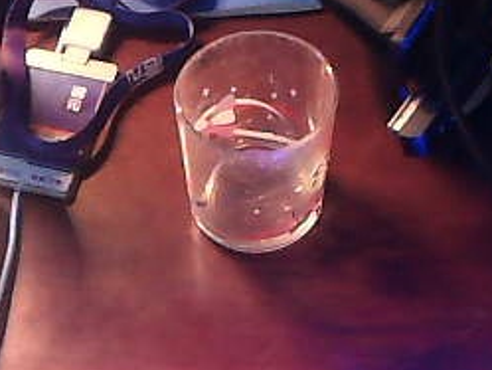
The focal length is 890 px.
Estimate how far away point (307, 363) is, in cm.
45.8
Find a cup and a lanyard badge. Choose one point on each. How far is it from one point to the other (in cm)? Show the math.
Cup: at (255, 95), depth ≈ 47.2 cm
Lanyard badge: at (66, 92), depth ≈ 55.7 cm
Offset in the image plane ≈ 11.0 cm
Depth offset = 55.7 − 47.2 = 8.5 cm
Distance = √(offset in the image plane² + depth offset²) = √(11.0² + 8.5²) = 13.9 cm
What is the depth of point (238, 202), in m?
0.456
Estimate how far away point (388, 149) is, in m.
0.521
